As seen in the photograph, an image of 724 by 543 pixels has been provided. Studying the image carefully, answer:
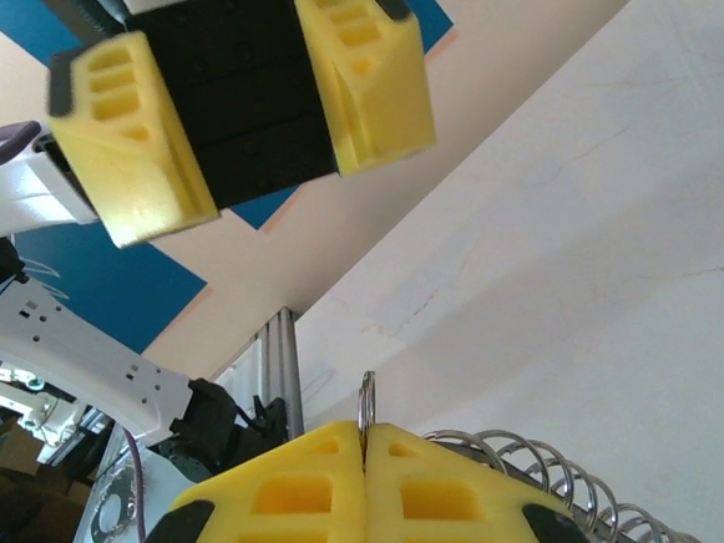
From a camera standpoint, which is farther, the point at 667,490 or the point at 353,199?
the point at 353,199

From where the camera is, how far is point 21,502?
8.338 ft

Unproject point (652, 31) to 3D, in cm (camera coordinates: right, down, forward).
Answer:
(33.3, -27.5, 55.7)

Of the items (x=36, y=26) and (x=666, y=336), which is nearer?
(x=666, y=336)

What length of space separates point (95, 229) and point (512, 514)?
78.6cm

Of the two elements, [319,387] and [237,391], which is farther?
[237,391]

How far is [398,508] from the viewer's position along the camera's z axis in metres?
0.06

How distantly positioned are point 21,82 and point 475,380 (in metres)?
0.66

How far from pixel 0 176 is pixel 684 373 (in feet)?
1.43

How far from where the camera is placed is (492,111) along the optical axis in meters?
0.74

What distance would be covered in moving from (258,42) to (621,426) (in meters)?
0.32

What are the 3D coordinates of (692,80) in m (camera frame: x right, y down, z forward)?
(0.316, -0.183, 0.465)

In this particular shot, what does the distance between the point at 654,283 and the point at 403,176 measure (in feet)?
1.49

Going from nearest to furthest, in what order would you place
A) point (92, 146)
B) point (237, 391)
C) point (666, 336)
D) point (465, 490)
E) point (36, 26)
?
1. point (465, 490)
2. point (92, 146)
3. point (666, 336)
4. point (36, 26)
5. point (237, 391)

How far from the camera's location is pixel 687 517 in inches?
10.59

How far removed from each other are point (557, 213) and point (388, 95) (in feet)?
1.40

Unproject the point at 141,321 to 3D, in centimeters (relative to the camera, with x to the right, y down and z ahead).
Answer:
(-36.8, 8.4, 81.2)

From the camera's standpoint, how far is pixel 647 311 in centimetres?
35.8

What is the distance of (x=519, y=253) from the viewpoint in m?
0.50

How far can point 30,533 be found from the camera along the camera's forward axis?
8.566 ft

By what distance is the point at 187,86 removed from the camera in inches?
6.29

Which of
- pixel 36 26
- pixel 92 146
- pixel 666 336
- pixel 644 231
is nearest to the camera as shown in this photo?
pixel 92 146

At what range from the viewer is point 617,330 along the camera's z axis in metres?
0.37
